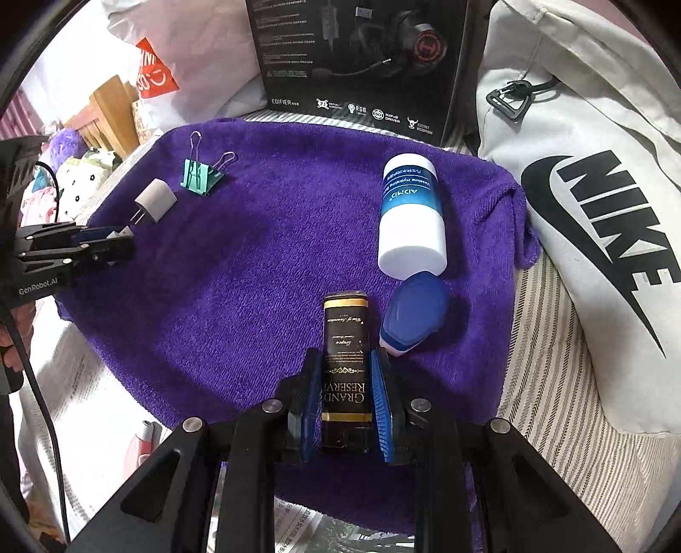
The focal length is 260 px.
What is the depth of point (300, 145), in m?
0.179
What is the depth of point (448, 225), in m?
0.153
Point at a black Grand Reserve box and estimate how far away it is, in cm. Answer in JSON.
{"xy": [345, 357], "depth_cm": 11.5}
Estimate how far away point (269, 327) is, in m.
0.134
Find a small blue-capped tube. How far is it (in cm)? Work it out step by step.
Location: (415, 317)
Edges: (392, 294), (432, 334)
Size in the image = √((432 − 392)² + (334 − 294)²) = 57 px
Actual size ≈ 2.3 cm
Depth = focal length × actual size / size in the image = 260 × 2.3 / 57 = 10.5 cm
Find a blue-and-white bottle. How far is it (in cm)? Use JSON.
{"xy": [411, 215], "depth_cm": 12.1}
